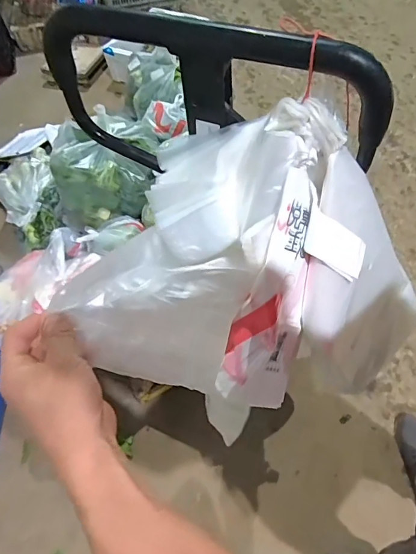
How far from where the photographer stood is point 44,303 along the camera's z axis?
1176 millimetres

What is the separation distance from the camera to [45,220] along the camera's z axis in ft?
5.397

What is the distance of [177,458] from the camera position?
4.293 feet

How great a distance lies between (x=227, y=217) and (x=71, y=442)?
0.265 m

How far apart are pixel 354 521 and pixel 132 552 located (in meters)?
1.096

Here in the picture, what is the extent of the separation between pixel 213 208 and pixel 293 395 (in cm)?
102.8

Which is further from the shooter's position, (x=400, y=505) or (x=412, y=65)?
(x=412, y=65)

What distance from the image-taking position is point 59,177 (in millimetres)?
1312

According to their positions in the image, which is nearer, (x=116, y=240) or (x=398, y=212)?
(x=116, y=240)

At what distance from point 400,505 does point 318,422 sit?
297 mm

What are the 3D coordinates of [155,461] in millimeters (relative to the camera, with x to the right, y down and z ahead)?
(-143, 520, 1288)

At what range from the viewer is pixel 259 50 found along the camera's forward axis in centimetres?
39.7

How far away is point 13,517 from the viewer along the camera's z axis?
4.263 feet

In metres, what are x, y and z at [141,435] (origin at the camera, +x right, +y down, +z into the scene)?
(-0.190, 0.462, 1.337)

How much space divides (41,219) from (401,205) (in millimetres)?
1440

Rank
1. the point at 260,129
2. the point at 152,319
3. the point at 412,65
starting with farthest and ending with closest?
the point at 412,65
the point at 152,319
the point at 260,129

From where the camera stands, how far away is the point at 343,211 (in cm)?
48.9

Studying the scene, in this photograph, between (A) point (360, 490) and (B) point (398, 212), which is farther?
(B) point (398, 212)

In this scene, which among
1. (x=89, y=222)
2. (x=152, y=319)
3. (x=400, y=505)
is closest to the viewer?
(x=152, y=319)

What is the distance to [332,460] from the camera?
1278 mm

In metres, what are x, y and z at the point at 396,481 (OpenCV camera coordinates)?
(0.546, 0.581, 1.234)

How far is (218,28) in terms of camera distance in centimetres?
40.4

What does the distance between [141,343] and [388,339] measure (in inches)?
17.59
